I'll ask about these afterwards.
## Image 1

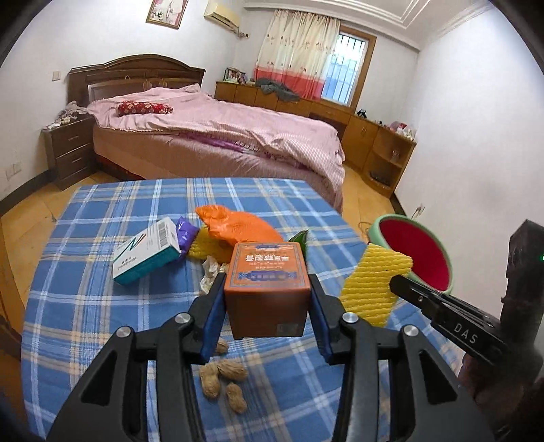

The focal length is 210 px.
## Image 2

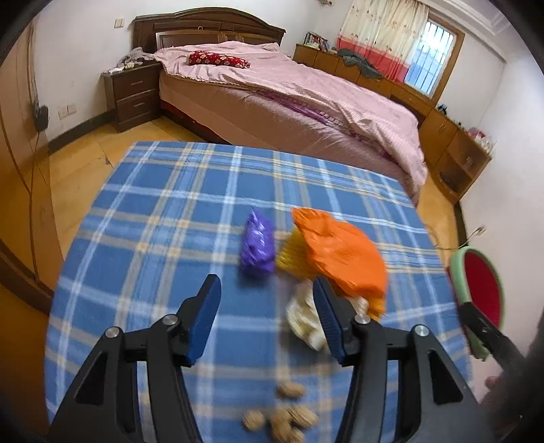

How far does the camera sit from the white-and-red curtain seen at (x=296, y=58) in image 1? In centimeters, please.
about 261.9 centimetres
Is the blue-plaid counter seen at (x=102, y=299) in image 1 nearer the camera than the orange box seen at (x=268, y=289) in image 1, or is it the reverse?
the orange box
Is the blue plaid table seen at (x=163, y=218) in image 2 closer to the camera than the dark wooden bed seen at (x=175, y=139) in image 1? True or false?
true
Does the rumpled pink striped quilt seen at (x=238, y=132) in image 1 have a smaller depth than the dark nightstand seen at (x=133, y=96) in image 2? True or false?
true
